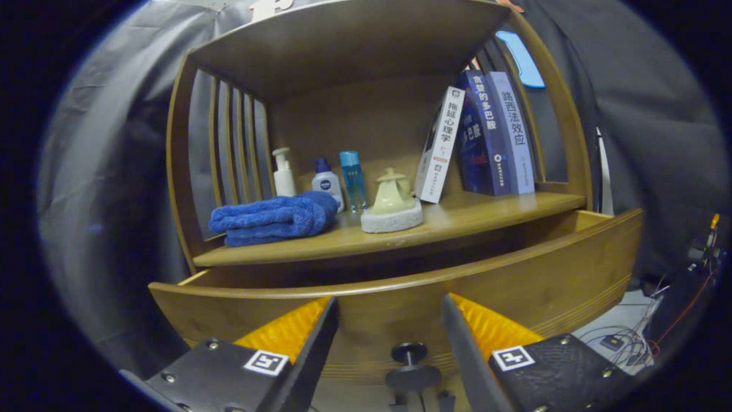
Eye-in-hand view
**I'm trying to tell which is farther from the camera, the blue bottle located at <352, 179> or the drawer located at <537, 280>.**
That's the blue bottle.

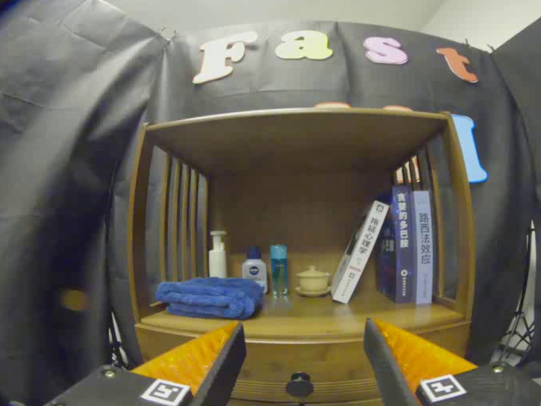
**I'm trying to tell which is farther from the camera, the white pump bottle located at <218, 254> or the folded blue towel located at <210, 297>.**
That's the white pump bottle.

